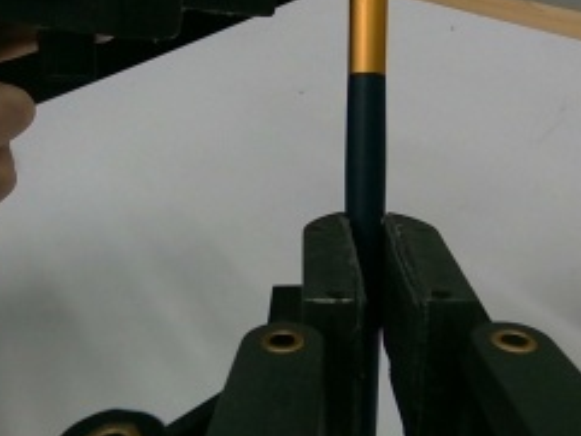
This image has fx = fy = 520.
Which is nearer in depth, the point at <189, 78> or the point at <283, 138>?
the point at <283, 138>
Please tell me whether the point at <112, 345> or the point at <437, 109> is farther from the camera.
the point at <437, 109>
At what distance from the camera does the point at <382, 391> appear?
approximately 8.3 inches
